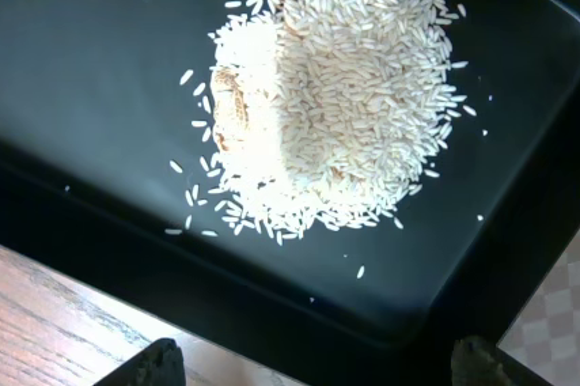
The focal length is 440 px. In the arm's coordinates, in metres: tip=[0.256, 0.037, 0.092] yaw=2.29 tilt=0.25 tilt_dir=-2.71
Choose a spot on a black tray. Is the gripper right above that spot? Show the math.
Black tray: pixel (35, 60)
Going straight down, the gripper lands at: (296, 233)
Error right in the picture ≈ -0.103 m
Error up in the picture ≈ 0.071 m
Picture right, in the arm's axes = (cos(yaw), sin(yaw)) = (cos(2.29), sin(2.29)) = (-0.659, 0.752)
Picture up, in the arm's axes = (-sin(yaw), cos(yaw)) = (-0.752, -0.659)
Move = error right × picture right + error up × picture up = -0.103 × (-0.659, 0.752) + 0.071 × (-0.752, -0.659) = (0.014, -0.124) m
Target = tip + move = (0.256, 0.037) + (0.014, -0.124) = (0.270, -0.087) m
Distance to move = √(0.014² + (-0.124)²) = 0.125 m
Lined up (within 0.02 m)? 0.125 ≥ 0.02, so no
